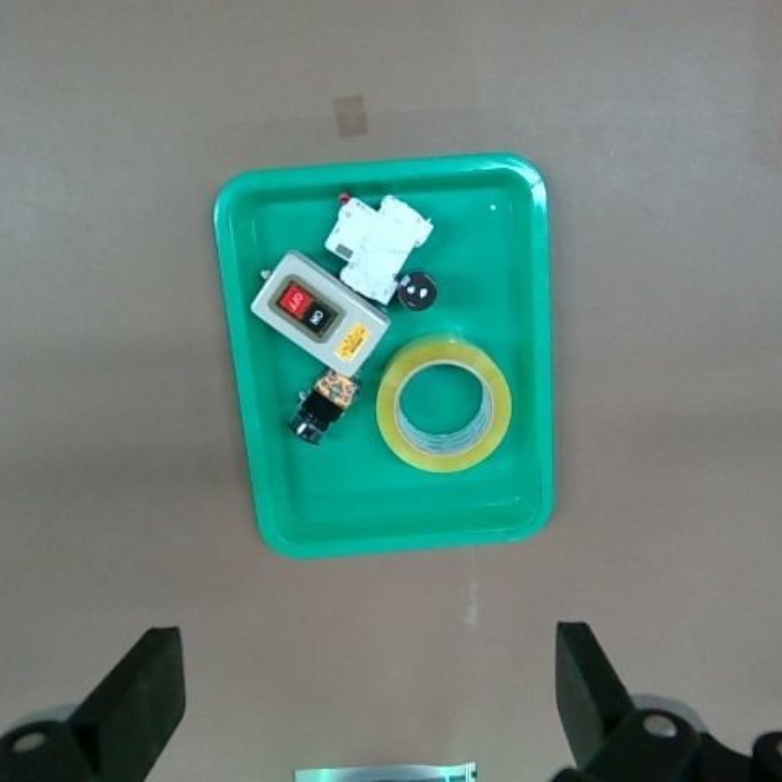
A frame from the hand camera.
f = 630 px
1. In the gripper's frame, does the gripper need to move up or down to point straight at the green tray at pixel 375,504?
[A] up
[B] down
B
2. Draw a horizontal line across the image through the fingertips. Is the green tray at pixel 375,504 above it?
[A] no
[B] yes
B
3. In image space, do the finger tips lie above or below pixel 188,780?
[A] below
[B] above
B
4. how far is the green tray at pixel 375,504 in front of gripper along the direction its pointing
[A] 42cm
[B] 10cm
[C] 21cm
A
